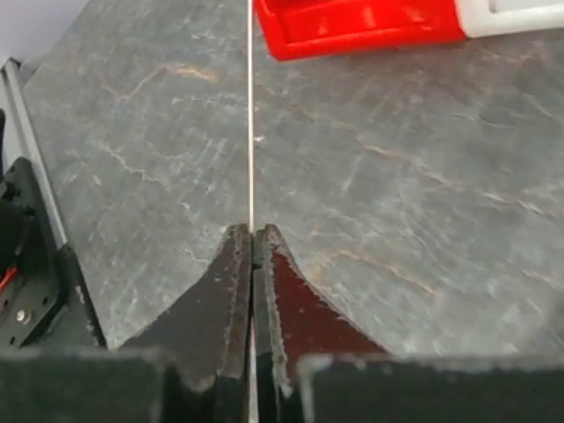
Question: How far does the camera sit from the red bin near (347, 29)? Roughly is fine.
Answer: 32 centimeters

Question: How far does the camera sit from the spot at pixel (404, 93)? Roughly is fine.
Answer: 33 centimeters

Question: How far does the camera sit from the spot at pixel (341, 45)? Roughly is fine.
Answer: 33 centimeters

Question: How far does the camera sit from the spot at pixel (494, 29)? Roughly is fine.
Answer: 27 centimeters

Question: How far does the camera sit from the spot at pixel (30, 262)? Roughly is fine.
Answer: 49 centimeters

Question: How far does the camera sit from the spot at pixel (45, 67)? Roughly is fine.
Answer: 66 centimeters

